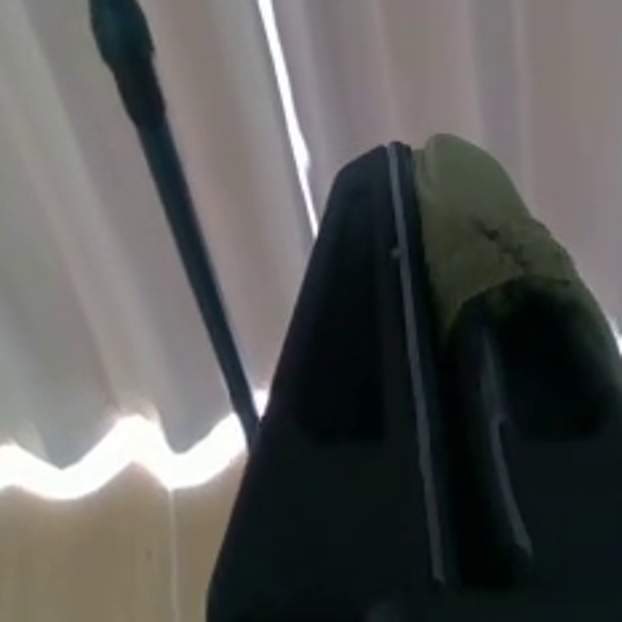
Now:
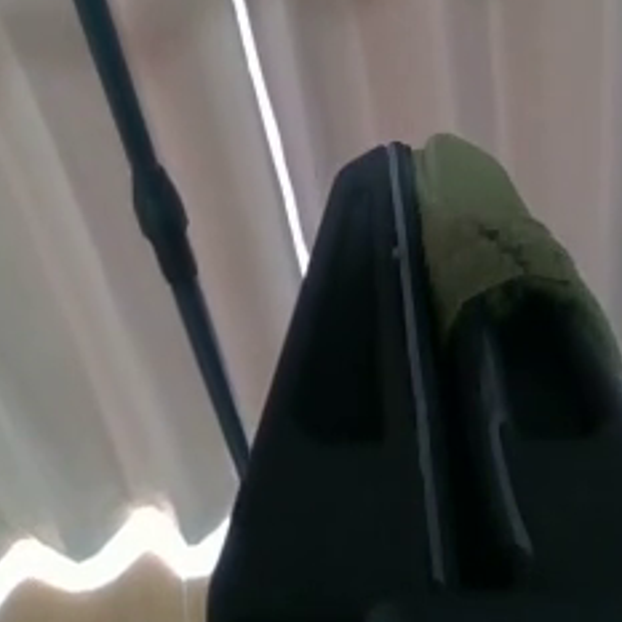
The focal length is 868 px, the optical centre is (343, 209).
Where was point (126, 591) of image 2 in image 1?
[110, 501]
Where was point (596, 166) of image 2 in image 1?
[619, 48]
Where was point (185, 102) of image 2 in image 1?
out of view
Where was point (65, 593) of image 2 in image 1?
[47, 501]
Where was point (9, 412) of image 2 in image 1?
out of view
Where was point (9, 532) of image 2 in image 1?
out of view
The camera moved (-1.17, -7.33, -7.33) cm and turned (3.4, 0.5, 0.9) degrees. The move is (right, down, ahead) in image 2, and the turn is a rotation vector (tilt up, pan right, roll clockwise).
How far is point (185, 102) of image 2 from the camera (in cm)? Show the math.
Same point in image 1: out of view, so can't triangulate
Estimated depth ≈ 90.3 cm
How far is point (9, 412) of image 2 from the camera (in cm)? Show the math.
Same point in image 1: out of view, so can't triangulate
Estimated depth ≈ 107.1 cm
